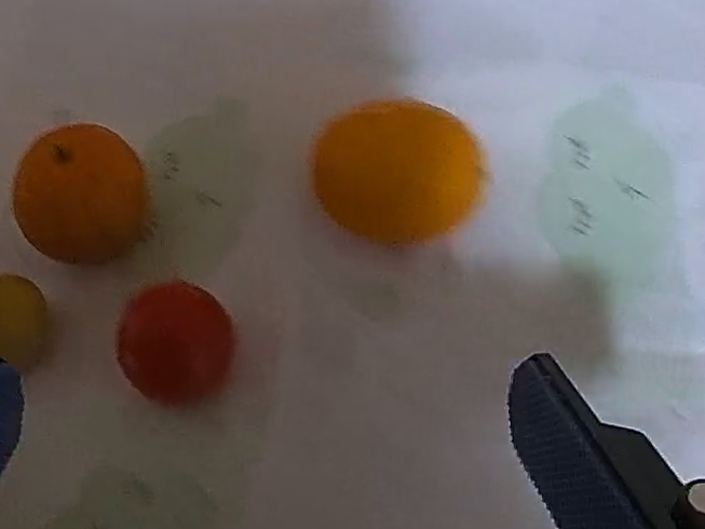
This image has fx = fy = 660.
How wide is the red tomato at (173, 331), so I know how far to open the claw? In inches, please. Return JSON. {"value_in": 1.1}
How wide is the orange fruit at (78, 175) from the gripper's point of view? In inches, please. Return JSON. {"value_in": 1.5}
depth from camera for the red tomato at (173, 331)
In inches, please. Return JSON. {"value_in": 5.9}
